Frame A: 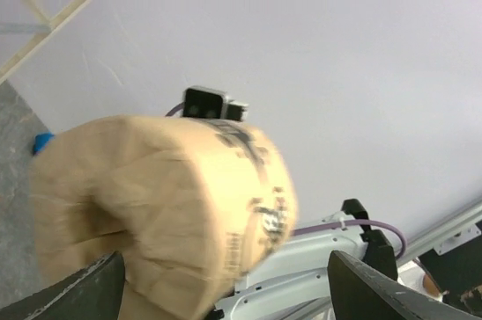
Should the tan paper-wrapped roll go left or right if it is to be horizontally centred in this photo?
Right.

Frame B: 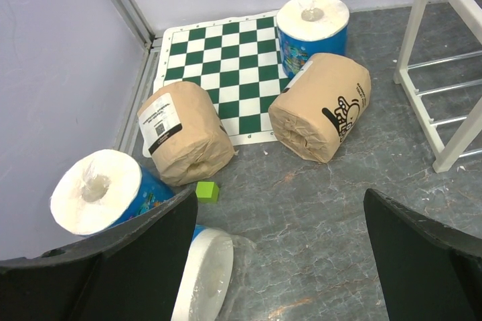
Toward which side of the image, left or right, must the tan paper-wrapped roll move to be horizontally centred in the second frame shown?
Left.

